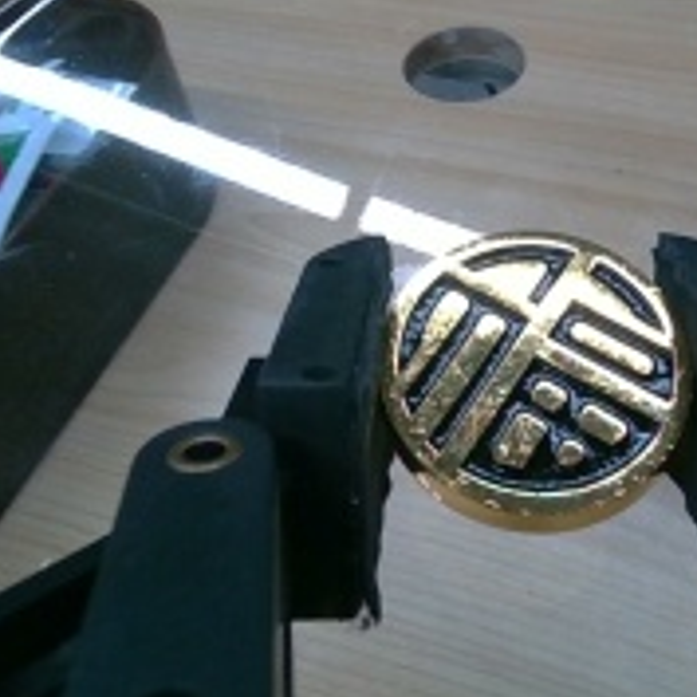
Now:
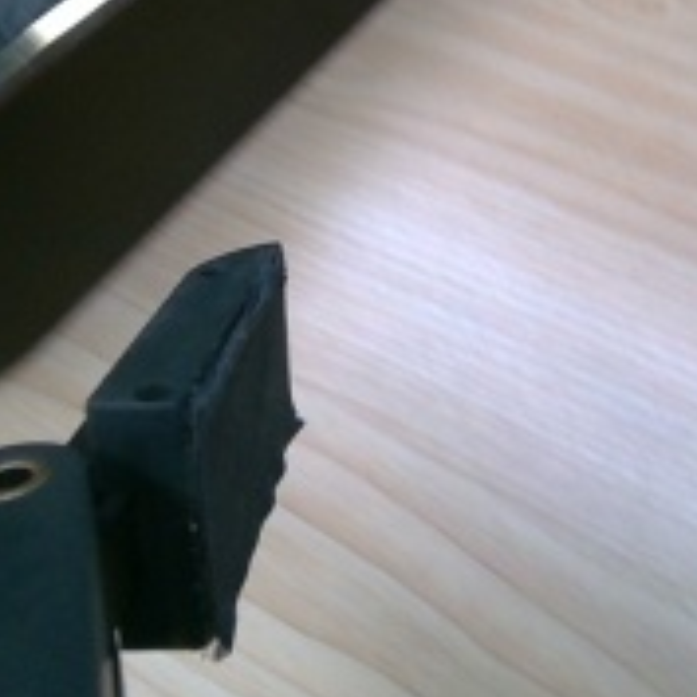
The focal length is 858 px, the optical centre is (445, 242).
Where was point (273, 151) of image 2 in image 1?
[71, 465]
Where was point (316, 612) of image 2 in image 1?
out of view
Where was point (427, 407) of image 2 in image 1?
out of view
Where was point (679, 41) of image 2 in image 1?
hidden
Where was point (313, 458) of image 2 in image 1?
out of view
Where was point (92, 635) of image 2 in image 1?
on the gripper
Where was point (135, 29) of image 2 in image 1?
out of view
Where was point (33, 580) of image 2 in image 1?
on the gripper
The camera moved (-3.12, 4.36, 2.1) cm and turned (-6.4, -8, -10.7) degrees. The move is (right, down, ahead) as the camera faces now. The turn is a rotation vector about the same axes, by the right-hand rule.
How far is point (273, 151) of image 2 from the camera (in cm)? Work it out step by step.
In image 1: (71, 465)
Lens distortion: small
With the camera's turn undone = (71, 465) rotated by (6.4, 8, 10.7) degrees = (188, 300)
Parallax in y = 300 − 151 = 149 px
Pixels from centre = 300 − 242 = 58 px
Depth = (focal length × move down − pixels from centre × move ahead) ÷ parallax = (858 × 4.36 − 58 × 2.1) ÷ 149 = (3740.88 − 121.8) ÷ 149 = 3619.08 ÷ 149 = 24.3 cm
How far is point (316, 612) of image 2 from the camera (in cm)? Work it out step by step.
In image 1: out of view, so can't triangulate
Estimated depth ≈ 17.0 cm
